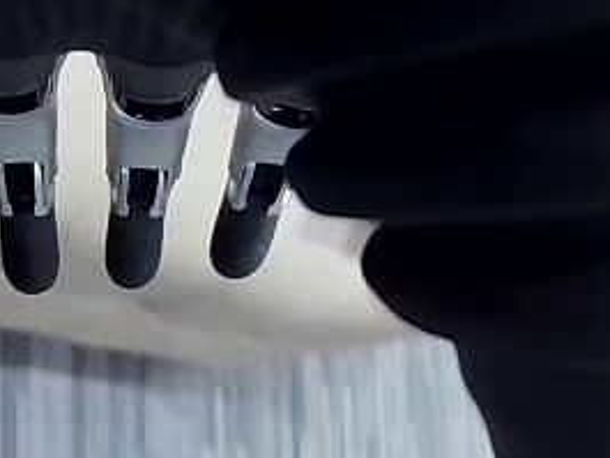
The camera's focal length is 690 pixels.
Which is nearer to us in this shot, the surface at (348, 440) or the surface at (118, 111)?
the surface at (118, 111)

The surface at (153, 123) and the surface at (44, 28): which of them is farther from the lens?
the surface at (153, 123)

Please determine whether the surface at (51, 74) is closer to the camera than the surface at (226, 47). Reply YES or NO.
NO

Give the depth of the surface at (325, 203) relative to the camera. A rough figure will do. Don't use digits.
seventy-two millimetres

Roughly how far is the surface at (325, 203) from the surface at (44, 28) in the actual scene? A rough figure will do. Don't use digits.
thirty-nine millimetres

